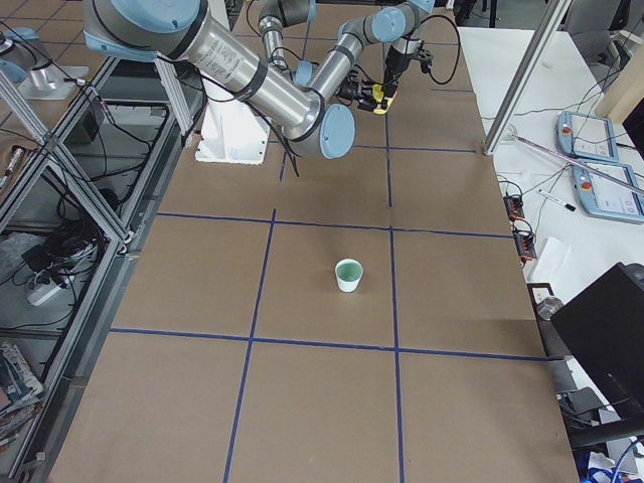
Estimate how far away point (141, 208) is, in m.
2.337
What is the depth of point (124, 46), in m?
0.642
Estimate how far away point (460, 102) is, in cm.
163.3
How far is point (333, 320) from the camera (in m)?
1.055
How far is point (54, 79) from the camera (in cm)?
170.3
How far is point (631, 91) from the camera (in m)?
1.579
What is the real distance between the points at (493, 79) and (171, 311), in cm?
187.5
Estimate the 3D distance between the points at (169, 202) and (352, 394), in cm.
87.6
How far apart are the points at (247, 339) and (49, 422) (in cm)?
132.1
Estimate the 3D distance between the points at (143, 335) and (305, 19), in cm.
132.9
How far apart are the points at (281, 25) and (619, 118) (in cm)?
156.4
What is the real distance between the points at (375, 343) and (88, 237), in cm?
175.1
